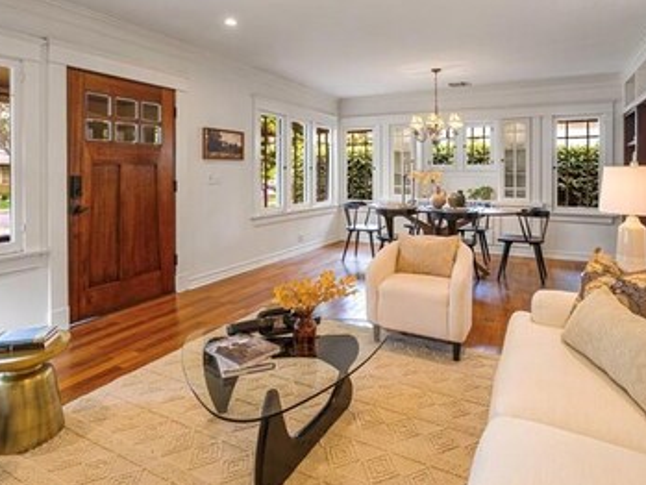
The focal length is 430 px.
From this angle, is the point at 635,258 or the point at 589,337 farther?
the point at 635,258

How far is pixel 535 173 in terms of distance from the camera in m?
6.23

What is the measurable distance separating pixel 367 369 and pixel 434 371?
16.4 inches

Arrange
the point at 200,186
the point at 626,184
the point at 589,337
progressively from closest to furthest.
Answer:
the point at 589,337 → the point at 626,184 → the point at 200,186

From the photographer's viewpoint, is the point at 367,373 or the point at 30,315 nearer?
the point at 367,373

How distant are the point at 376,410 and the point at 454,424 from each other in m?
0.39

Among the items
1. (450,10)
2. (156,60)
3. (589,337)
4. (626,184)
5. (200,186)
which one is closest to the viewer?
(589,337)

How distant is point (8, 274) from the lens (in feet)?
10.6

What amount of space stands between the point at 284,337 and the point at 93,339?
197cm

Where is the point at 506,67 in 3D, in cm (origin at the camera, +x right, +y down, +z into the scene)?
(234, -227, 519)

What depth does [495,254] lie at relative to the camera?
647 centimetres

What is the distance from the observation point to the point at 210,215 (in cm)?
498

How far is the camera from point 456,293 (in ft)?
9.34

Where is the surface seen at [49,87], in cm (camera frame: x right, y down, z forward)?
(-215, -124, 325)

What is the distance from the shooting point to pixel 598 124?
5771mm

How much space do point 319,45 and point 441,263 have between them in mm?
2701

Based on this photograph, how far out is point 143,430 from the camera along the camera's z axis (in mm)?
2278

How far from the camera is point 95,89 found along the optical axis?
3579 millimetres

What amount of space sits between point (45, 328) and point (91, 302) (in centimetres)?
174

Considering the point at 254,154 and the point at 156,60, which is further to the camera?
the point at 254,154

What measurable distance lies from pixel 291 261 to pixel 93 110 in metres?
3.34

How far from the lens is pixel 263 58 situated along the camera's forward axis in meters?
4.87

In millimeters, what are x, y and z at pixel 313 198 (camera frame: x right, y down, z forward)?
(-157, -783, 7085)
